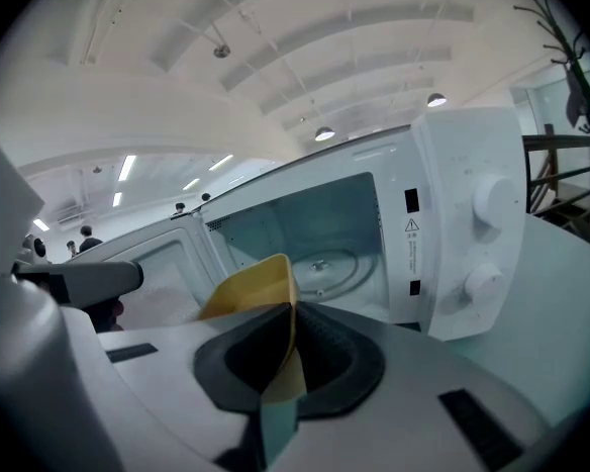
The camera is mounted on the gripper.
Pixel (334, 91) — depth?
A. 3.1 ft
B. 10.0 ft
C. 5.6 ft
-> B.
Depth estimate for pixel (258, 126), please.
A. 11.0 ft
B. 6.5 ft
-> A.
Could you check if pixel (364, 115) is closer to the camera than 6 ft?
A. Yes
B. No
-> B.
Okay, pixel (297, 109) versus pixel (333, 310): which one's closer to the camera?
A. pixel (297, 109)
B. pixel (333, 310)
-> B.
Please report the distance between the lens and pixel (275, 113).
A. 12.0 ft
B. 3.9 ft
C. 6.9 ft
-> A.
How far does pixel (364, 115) sit from pixel (333, 310)?
A. 20.3 ft
B. 12.1 ft
C. 4.3 ft
D. 7.2 ft
-> A.
what depth is pixel (286, 201) at
A. 6.8 ft
B. 1.5 ft
C. 3.2 ft
-> B.
